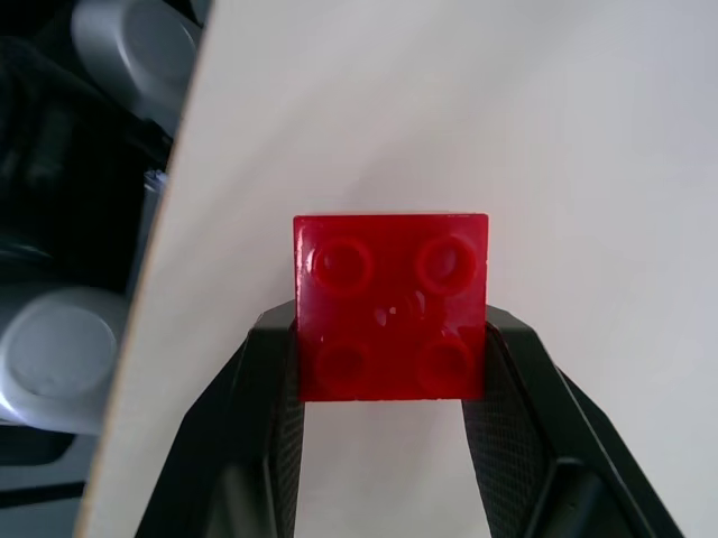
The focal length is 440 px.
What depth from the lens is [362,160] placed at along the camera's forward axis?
171 mm

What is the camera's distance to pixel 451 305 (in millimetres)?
78

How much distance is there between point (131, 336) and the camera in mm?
150

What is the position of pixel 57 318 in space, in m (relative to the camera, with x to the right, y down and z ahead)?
(-0.193, 0.033, 0.286)

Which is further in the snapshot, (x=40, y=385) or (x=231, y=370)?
(x=40, y=385)

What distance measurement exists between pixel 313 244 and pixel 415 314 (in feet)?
0.071

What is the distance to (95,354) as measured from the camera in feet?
0.947

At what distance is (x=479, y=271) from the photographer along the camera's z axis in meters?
0.077

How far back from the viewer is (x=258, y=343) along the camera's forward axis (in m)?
0.074

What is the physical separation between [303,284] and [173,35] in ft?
1.190

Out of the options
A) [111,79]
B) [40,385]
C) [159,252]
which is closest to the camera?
[159,252]

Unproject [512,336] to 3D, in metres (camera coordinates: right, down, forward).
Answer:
(0.027, 0.012, 0.075)

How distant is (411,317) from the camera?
3.05 inches

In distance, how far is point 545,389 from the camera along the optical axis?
0.212 ft

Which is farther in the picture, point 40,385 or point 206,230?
point 40,385

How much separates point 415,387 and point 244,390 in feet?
0.101

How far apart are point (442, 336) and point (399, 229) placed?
0.020m

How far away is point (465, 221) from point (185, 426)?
0.180 feet

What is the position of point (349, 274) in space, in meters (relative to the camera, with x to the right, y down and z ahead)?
(-0.001, 0.001, 0.078)

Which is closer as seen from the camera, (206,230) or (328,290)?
(328,290)

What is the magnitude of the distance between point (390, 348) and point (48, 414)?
0.951 feet

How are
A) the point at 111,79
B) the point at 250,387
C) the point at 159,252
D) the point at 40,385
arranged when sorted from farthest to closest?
the point at 111,79
the point at 40,385
the point at 159,252
the point at 250,387

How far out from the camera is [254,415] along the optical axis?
0.062 meters
